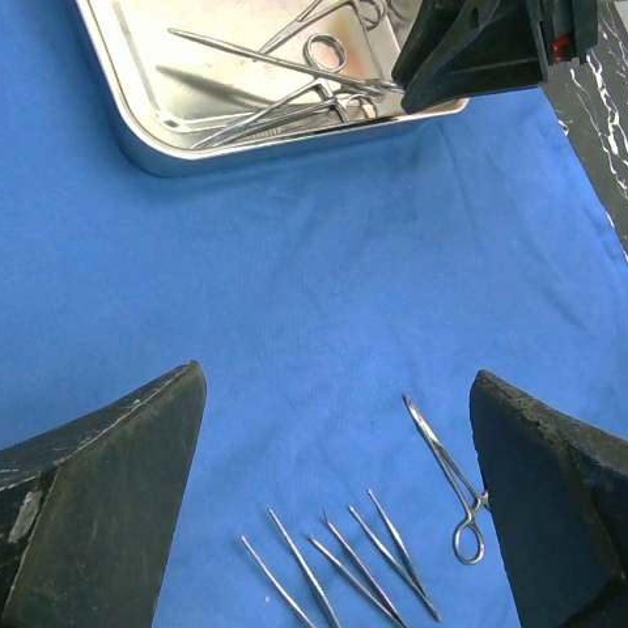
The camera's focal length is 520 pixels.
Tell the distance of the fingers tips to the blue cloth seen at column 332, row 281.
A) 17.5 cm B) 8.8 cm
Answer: A) 17.5 cm
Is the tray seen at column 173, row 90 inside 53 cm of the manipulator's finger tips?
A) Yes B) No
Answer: A) Yes
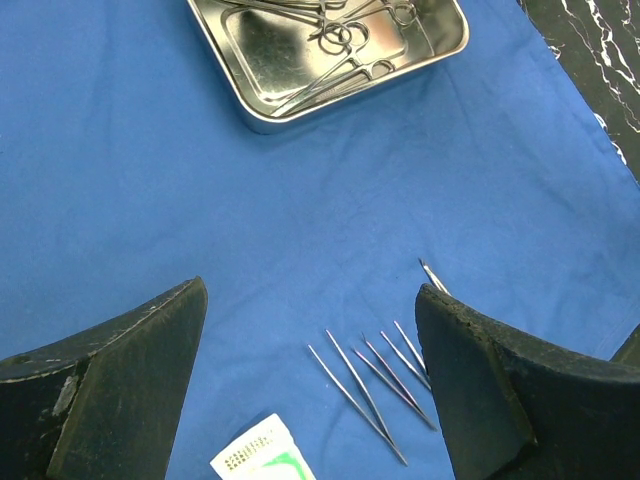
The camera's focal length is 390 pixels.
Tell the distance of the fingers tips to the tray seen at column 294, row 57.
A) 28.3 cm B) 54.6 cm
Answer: A) 28.3 cm
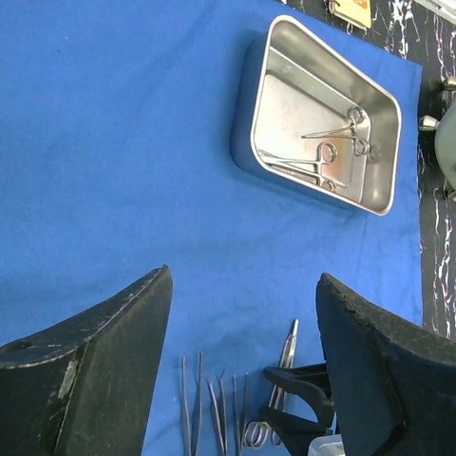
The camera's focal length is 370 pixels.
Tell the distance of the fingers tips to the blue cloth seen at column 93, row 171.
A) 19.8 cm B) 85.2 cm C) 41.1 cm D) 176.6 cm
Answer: A) 19.8 cm
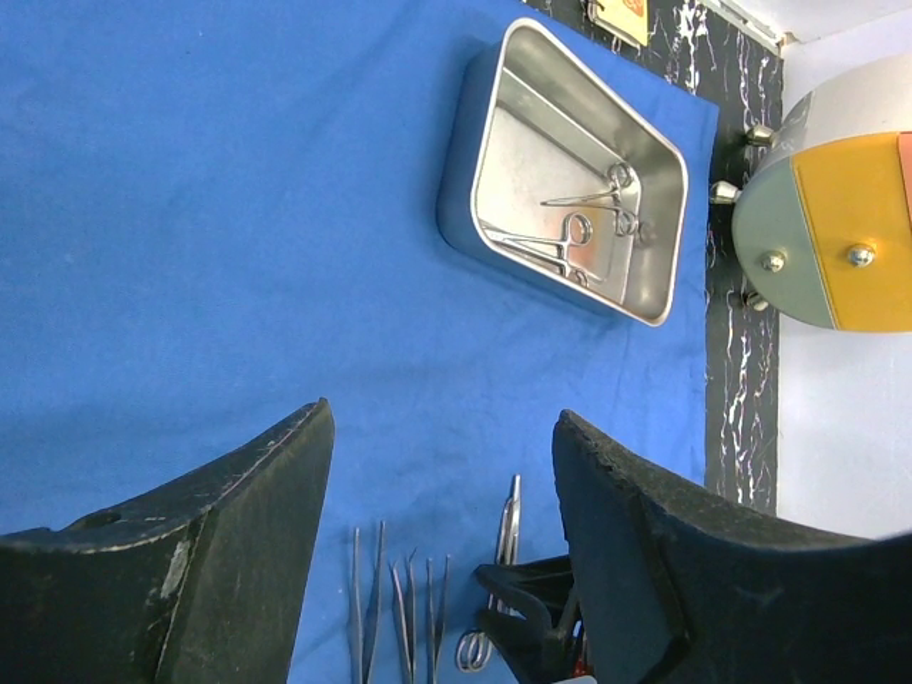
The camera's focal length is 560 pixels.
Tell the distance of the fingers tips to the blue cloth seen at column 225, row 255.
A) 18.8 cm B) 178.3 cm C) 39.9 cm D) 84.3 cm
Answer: A) 18.8 cm
